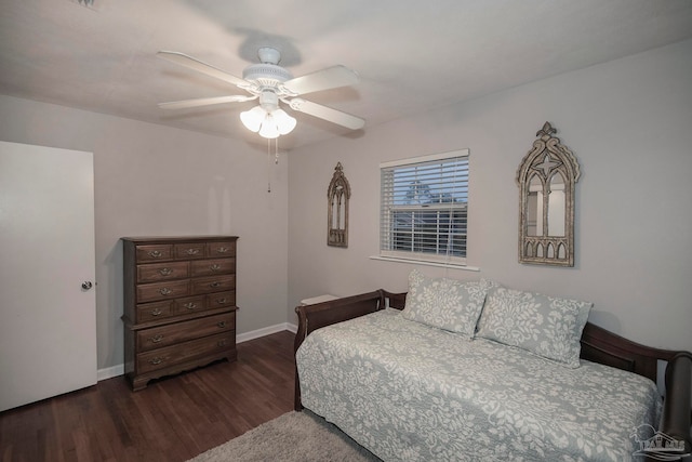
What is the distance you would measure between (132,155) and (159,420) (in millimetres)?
2363

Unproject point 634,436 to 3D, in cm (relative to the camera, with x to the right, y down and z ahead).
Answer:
(113, 81, 129)

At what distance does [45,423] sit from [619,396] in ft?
11.7

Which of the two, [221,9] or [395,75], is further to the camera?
[395,75]

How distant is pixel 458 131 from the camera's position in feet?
8.94

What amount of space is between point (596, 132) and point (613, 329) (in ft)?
4.04

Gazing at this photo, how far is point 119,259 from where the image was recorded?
123 inches

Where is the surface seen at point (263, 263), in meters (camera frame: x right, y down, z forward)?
(-1.06, 0.41, 4.19)

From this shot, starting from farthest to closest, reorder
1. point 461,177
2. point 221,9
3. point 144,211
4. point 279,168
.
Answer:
point 279,168 → point 144,211 → point 461,177 → point 221,9

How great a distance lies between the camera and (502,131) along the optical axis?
2.48 m

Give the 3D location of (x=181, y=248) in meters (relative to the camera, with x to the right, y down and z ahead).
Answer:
(-1.54, 0.16, 3.07)

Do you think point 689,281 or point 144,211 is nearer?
point 689,281

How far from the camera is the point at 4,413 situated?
2434 millimetres

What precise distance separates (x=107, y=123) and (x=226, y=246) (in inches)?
60.8

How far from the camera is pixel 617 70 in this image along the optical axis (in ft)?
6.51

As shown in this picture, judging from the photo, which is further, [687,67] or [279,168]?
[279,168]

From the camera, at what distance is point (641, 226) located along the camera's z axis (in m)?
1.92

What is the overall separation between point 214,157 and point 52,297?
1.95 metres

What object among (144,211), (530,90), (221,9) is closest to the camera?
(221,9)

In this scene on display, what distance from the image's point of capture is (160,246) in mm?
2945

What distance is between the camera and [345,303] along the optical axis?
2791mm

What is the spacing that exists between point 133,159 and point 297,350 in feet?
7.98

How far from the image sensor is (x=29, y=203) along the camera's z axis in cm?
249
